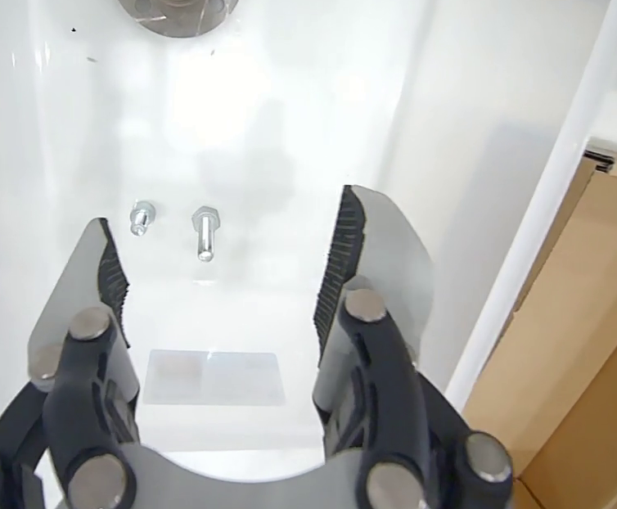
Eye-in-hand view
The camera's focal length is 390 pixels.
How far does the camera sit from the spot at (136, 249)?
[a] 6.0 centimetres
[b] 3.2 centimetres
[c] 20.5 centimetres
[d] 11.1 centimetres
[c]
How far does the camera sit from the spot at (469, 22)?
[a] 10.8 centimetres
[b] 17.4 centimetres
[b]
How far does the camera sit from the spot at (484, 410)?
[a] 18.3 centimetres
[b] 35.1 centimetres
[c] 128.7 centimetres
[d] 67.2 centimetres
[b]
